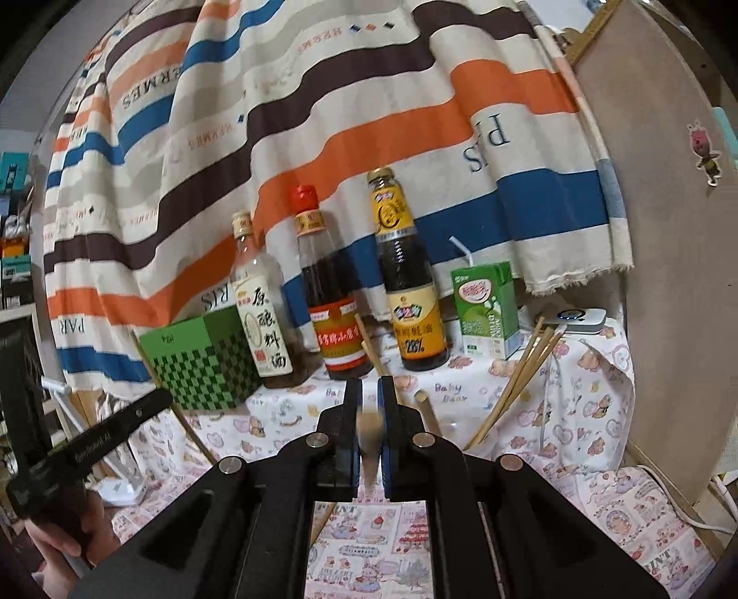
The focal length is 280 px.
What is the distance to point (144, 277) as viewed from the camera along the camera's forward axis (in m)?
0.41

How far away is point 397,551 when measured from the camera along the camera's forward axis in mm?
213

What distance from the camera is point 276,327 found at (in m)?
0.36

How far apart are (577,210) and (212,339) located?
46.8 cm

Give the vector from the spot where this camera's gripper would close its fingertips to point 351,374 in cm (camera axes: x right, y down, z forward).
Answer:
(-2.4, 4.7, 23.2)

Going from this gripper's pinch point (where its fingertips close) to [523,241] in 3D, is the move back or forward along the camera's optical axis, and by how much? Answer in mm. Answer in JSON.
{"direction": "forward", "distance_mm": 112}

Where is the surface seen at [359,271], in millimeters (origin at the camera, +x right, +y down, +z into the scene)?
(-13, -53, 374)

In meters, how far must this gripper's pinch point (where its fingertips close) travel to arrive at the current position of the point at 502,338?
0.22

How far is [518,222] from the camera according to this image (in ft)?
0.79

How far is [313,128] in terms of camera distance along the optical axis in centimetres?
34.0

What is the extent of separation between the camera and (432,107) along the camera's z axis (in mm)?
299

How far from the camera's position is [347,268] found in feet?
1.24

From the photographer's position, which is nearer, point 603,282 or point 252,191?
point 603,282

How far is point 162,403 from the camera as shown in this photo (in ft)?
0.59

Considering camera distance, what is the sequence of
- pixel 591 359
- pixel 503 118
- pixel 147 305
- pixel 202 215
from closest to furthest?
pixel 503 118, pixel 591 359, pixel 202 215, pixel 147 305

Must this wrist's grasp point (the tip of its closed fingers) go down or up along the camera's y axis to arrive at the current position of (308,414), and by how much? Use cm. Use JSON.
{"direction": "down", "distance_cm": 9.9}

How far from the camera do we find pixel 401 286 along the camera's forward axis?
0.32 meters

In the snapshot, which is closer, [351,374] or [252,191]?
[351,374]

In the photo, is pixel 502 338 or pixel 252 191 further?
pixel 252 191

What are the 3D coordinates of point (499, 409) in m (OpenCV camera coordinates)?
(0.120, 0.091, 0.231)

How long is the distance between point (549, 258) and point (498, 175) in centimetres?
9.6

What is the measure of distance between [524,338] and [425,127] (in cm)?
30.1

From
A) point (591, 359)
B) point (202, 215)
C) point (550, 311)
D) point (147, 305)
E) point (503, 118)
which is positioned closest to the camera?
point (503, 118)

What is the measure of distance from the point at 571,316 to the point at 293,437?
410mm

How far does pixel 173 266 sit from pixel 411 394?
0.42 meters

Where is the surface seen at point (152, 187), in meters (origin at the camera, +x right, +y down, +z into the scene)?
(-0.434, -0.248, 0.402)

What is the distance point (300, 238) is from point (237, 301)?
0.416 feet
